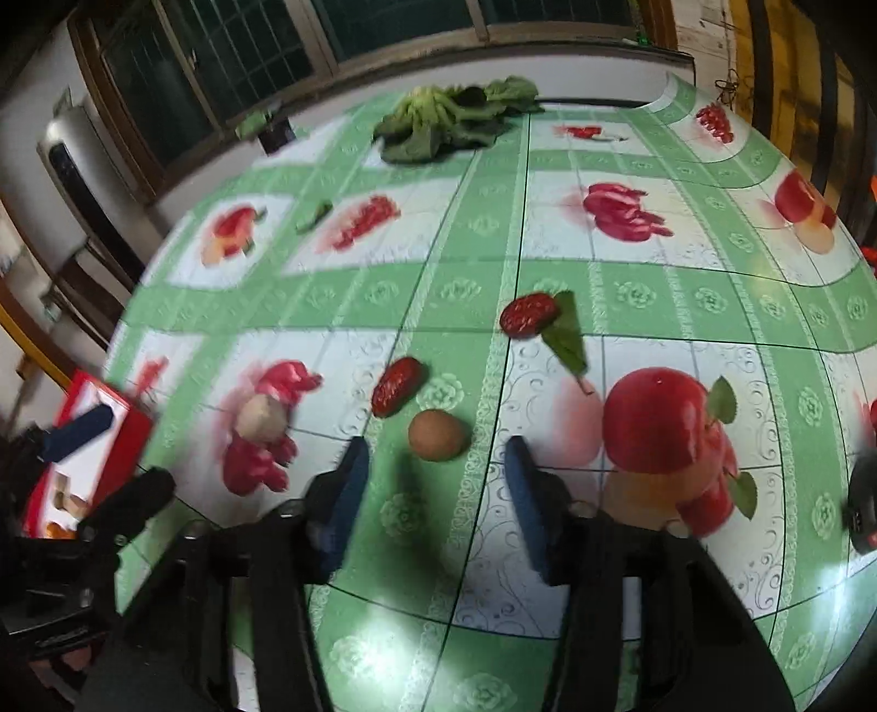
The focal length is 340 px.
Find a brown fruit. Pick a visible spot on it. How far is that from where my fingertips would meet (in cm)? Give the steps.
Where the fingertips would meet: at (437, 454), depth ≈ 12.9 cm
Brown fruit: at (437, 436), depth ≈ 12.5 cm
Forward = object depth - fingertip depth = 12.5 - 12.9 = -0.4 cm
Right of the fingertips ≈ 0.0 cm
Down from the fingertips ≈ -0.8 cm
Distance = sqrt(forward^2 + right^2 + down^2) = sqrt((-0.4)^2 + 0.0^2 + (-0.8)^2) = 0.9 cm
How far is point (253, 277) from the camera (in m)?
0.283
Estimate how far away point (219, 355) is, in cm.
22.7
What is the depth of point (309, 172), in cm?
35.0
